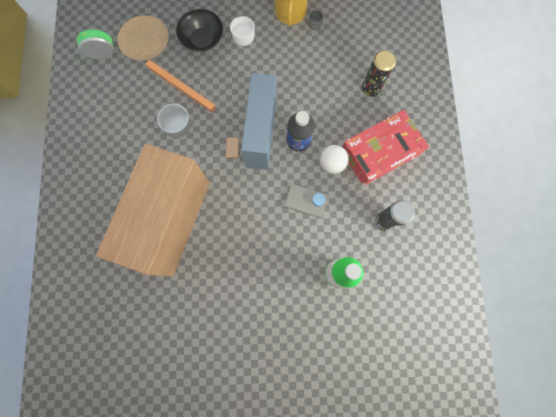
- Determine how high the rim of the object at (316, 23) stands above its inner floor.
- around 3.1 cm
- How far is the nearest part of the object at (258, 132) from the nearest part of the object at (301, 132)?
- around 3.8 cm
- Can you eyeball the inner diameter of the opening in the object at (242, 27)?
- around 6.1 cm
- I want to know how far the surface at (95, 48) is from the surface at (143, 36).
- around 13.3 cm
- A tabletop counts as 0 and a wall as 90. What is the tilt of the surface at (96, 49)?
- around 90°
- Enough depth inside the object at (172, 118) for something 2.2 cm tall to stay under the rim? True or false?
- true
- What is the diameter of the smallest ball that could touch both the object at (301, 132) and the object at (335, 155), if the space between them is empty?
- around 3.9 cm
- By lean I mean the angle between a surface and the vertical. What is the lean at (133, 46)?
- around 89°
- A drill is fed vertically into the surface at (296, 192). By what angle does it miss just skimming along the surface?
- around 90°
